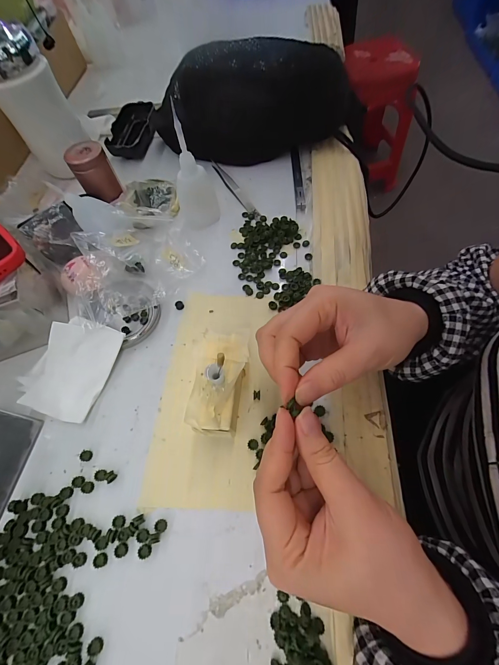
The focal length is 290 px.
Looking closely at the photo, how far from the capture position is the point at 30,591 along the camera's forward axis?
0.205 metres

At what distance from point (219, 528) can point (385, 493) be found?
0.127 meters

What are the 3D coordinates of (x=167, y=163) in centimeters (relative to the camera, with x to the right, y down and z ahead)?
(-12.5, -25.9, 44.5)

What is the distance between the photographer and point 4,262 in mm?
242

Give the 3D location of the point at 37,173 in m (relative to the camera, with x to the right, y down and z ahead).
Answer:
(-0.306, -0.230, 0.420)

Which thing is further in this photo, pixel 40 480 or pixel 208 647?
pixel 40 480

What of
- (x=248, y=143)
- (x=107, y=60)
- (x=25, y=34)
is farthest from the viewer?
(x=107, y=60)

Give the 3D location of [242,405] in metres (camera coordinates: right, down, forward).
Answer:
(-0.006, 0.065, 0.257)

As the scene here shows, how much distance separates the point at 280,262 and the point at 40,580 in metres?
0.335

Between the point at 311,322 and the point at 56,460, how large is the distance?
9.59 inches

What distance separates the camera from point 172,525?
0.221 m

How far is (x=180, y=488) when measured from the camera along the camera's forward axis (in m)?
0.231

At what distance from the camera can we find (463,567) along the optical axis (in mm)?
176

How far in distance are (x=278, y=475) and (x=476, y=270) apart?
307mm

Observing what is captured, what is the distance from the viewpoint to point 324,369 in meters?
0.180

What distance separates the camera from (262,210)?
35.8cm

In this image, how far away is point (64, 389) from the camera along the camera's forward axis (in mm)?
266

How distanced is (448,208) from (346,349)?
1.554 m

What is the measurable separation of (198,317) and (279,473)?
183 mm

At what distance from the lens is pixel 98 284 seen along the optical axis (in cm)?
29.2

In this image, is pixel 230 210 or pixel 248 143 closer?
pixel 230 210

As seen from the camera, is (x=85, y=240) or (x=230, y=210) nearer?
(x=85, y=240)

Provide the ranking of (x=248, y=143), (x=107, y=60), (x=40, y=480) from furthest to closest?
(x=107, y=60)
(x=248, y=143)
(x=40, y=480)
